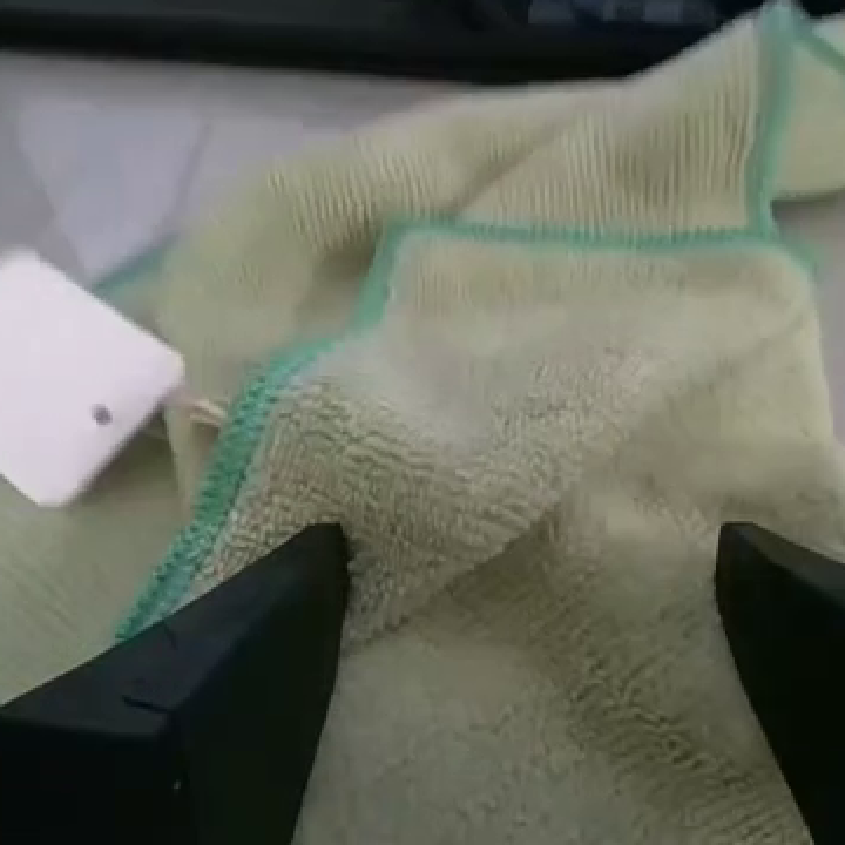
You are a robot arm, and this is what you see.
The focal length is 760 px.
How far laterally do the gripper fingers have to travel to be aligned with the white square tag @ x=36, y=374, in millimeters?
89 millimeters to the left.
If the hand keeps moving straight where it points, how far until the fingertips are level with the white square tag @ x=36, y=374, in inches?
Roughly 1.6 inches.
